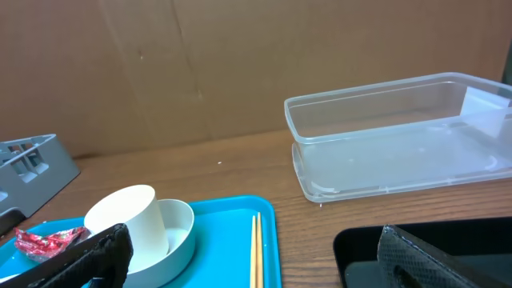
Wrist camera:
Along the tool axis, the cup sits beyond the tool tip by 162mm.
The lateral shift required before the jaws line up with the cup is 141mm left.
